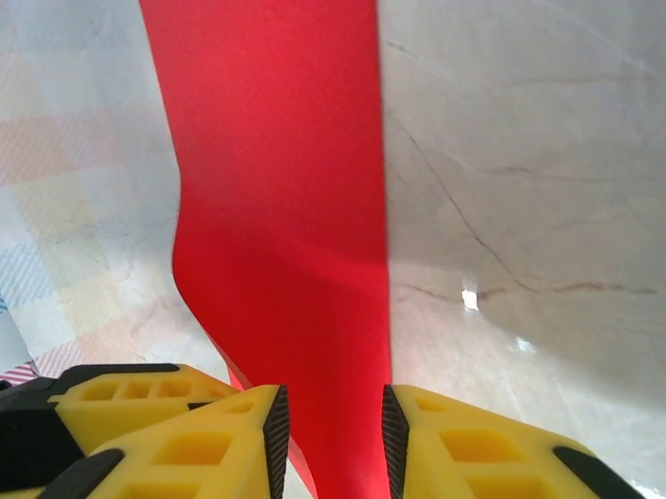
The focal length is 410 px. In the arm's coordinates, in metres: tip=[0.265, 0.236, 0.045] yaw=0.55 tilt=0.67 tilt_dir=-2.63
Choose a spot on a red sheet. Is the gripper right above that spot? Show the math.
Red sheet: at (269, 82)
Going straight down, the gripper lands at: (411, 330)
Gap right in the picture: about -0.050 m
Gap up in the picture: about 0.066 m
Picture right, in the arm's axes = (cos(yaw), sin(yaw)) = (cos(0.55), sin(0.55)) = (0.853, 0.523)
Picture up, in the arm's axes = (-sin(yaw), cos(yaw)) = (-0.523, 0.853)
Move = gap right * picture right + gap up * picture up = -0.050 * (0.853, 0.523) + 0.066 * (-0.523, 0.853) = (-0.077, 0.030) m
Target = tip + move = (0.265, 0.236) + (-0.077, 0.030) = (0.188, 0.266) m
Length of the move = sqrt((-0.077)^2 + 0.030^2) = 0.083 m
Lined up (within 0.02 m)? 0.083 >= 0.02, so no
